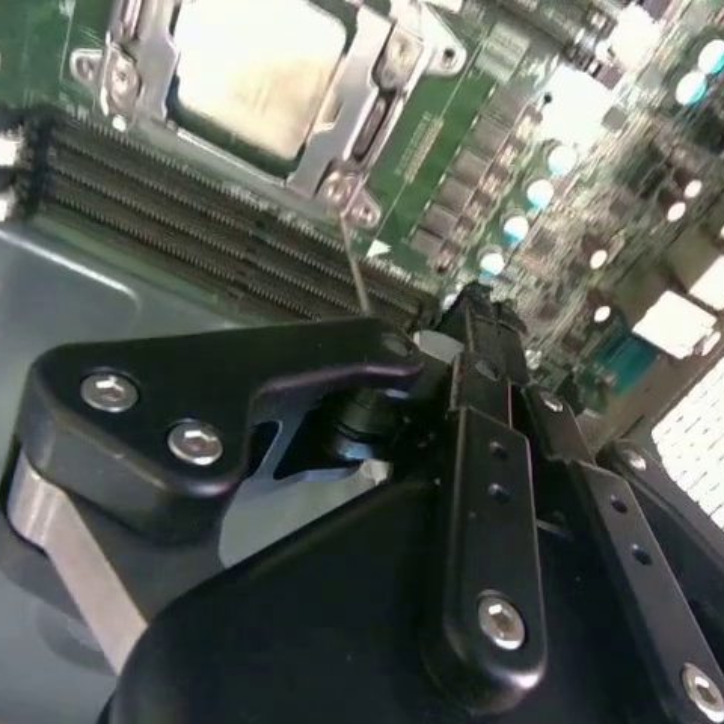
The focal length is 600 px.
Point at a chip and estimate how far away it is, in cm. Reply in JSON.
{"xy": [252, 67], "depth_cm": 17.0}
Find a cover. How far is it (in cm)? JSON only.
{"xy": [376, 121], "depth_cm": 18.2}
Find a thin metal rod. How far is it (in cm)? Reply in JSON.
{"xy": [358, 282], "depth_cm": 21.2}
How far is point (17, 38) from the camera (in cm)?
17.5
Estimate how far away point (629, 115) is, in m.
0.184
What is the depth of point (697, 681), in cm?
6.5
